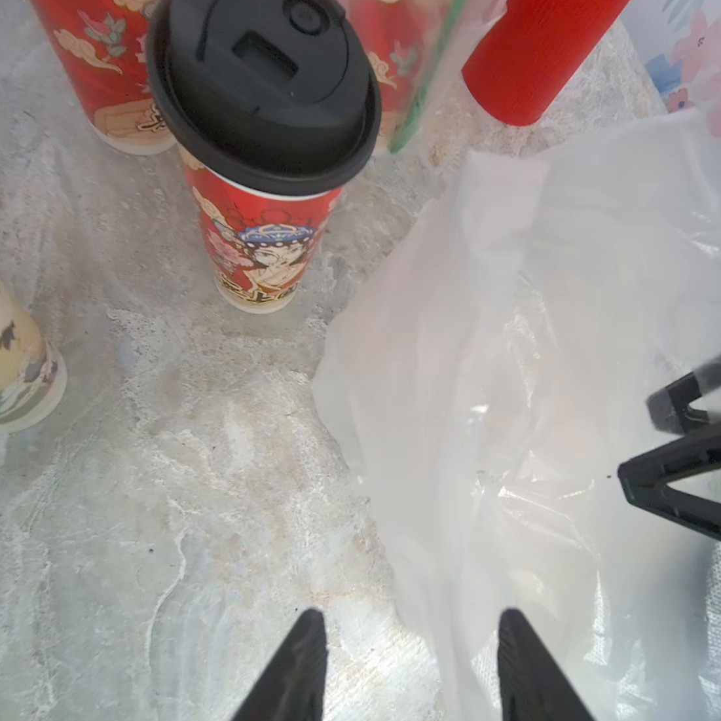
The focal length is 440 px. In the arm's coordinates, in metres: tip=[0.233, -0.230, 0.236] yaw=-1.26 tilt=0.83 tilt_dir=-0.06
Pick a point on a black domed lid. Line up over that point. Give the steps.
Black domed lid: pixel (264, 86)
Going straight down, the gripper lands at: (295, 550)
Offset right in the image ≈ -0.044 m
Offset up in the image ≈ 0.159 m
Image right, in the arm's axes = (cos(yaw), sin(yaw)) = (cos(-1.26), sin(-1.26)) = (0.306, -0.952)
Image up, in the arm's axes = (-sin(yaw), cos(yaw)) = (0.952, 0.306)
Move = offset right · image right + offset up · image up = -0.044 · (0.306, -0.952) + 0.159 · (0.952, 0.306) = (0.138, 0.091) m
Target = tip + move = (0.233, -0.230) + (0.138, 0.091) = (0.371, -0.139) m
Length of the move = √(0.138² + 0.091²) = 0.165 m
Already lined up (within 0.02 m)? 0.165 ≥ 0.02, so no
